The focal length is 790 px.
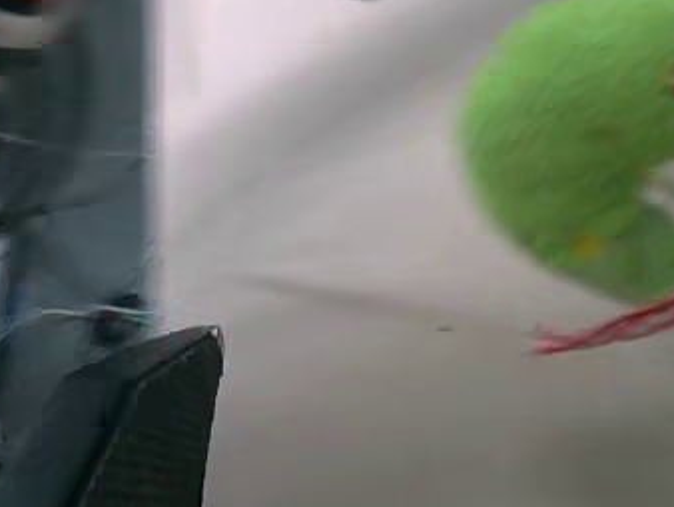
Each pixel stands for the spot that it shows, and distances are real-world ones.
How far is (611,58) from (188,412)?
0.07 meters

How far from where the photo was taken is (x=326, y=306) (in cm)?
28.0

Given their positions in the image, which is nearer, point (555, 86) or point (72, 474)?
point (72, 474)

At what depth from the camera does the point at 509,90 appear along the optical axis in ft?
0.35

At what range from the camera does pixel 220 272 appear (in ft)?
1.03

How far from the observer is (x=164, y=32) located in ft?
1.44

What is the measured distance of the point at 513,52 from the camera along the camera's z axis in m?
0.11

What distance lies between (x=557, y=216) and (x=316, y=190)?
213mm

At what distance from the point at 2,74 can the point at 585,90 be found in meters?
0.20

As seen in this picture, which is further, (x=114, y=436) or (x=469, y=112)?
(x=469, y=112)

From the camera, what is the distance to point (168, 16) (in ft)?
1.46

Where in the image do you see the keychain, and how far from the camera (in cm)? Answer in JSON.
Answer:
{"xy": [625, 126], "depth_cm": 10.2}

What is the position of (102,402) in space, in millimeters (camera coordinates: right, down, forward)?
(-21, 13, 73)

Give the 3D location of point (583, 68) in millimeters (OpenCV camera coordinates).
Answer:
(33, -24, 102)

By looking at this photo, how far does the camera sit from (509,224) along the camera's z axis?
113mm

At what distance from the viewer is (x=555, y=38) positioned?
104 millimetres

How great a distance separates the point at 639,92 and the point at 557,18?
0.62 inches

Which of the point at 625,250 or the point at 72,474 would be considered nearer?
the point at 72,474
